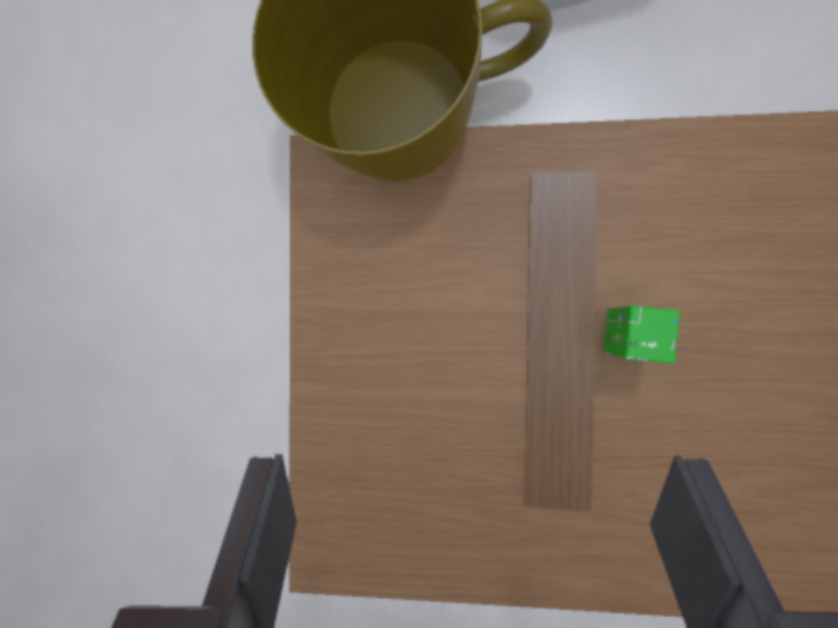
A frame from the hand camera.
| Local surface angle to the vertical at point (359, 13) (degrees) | 8 |
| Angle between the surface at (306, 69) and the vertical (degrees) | 7 |
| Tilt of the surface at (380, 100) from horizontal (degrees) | 0 |
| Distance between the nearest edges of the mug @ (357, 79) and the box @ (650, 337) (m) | 0.110 |
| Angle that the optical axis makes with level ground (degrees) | 82 |
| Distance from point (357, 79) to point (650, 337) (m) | 0.207 |
